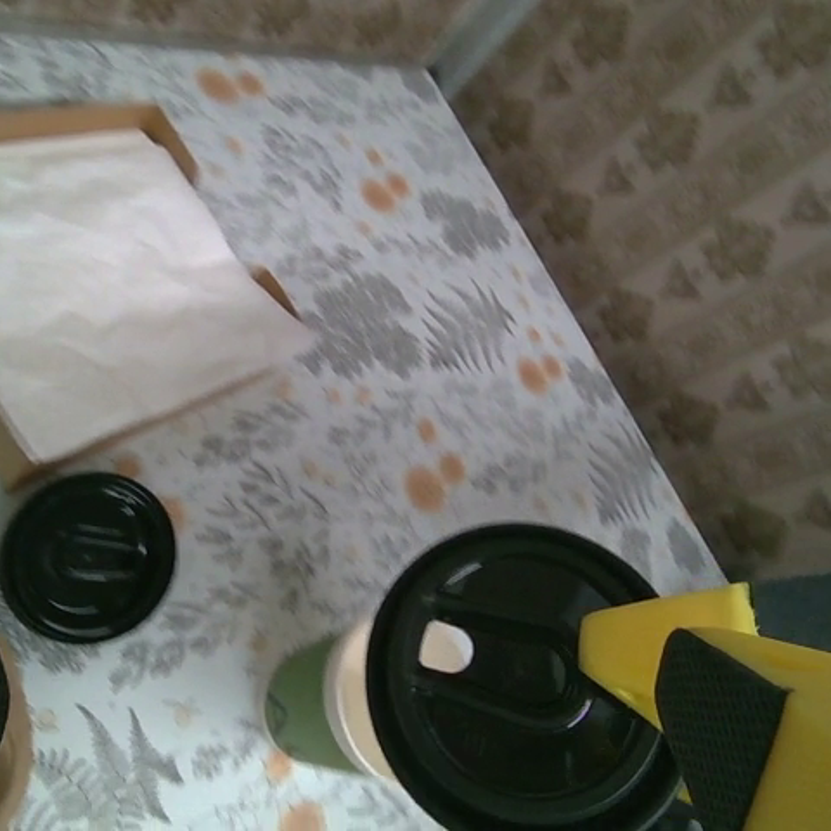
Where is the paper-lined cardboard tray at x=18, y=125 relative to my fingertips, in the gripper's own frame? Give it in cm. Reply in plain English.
In the end effector's own frame, reaching the paper-lined cardboard tray at x=18, y=125 takes a move of 19.2 centimeters to the left, 5.3 centimeters up and 39.0 centimeters forward.
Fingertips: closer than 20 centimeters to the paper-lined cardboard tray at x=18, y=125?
No
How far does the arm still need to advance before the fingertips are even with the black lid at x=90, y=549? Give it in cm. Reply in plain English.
The approach depth from the fingertips to the black lid at x=90, y=549 is about 22.8 centimeters.
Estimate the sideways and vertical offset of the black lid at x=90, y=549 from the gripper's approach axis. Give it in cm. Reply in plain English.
The sideways and vertical offset from the gripper's axis to the black lid at x=90, y=549 is 12.6 centimeters to the left and 15.3 centimeters down.
